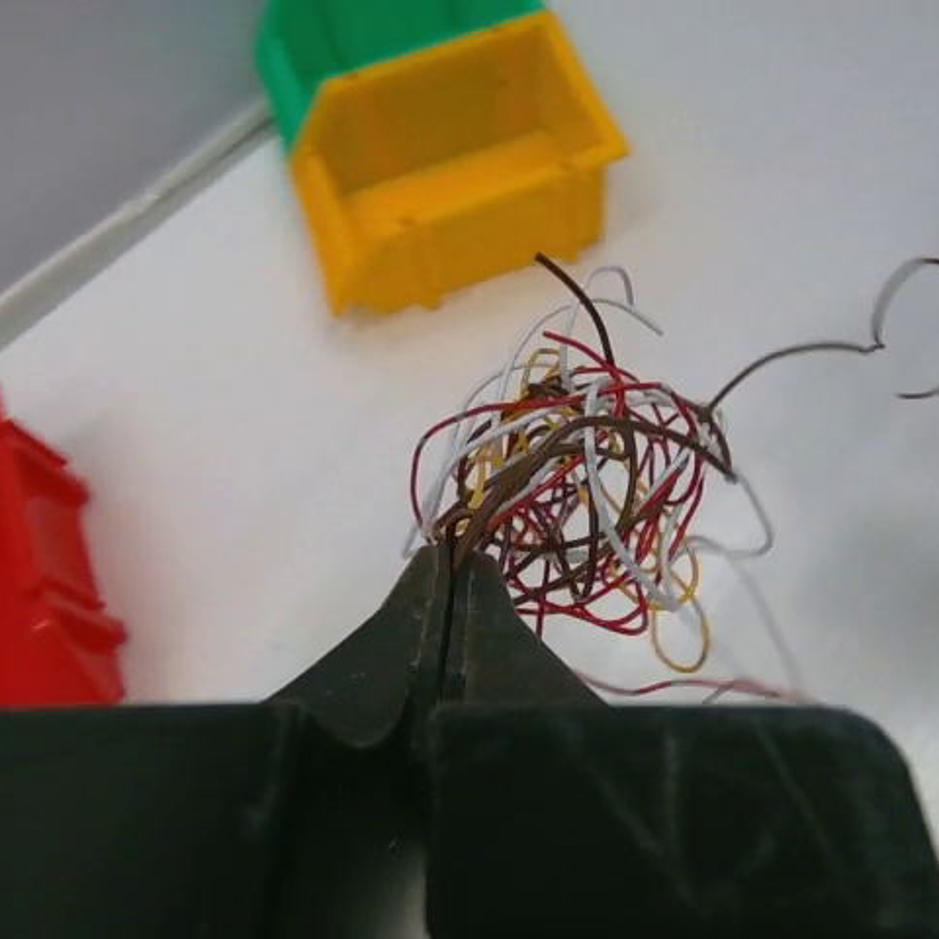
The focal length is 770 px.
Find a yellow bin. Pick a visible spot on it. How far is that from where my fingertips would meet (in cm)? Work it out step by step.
Where the fingertips would meet: pixel (458, 564), depth ≈ 14.9 cm
Yellow bin: pixel (450, 161), depth ≈ 50.3 cm
Ahead = object depth - fingertip depth = 50.3 - 14.9 = 35.4 cm
Right of the fingertips ≈ -1.9 cm
Down from the fingertips ≈ -22.7 cm
Total distance = sqrt(ahead^2 + right^2 + down^2) = sqrt(35.4^2 + (-1.9)^2 + (-22.7)^2) = 42.1 cm
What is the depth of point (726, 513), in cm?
39.1
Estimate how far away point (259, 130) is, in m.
0.55
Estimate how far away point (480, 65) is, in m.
0.45
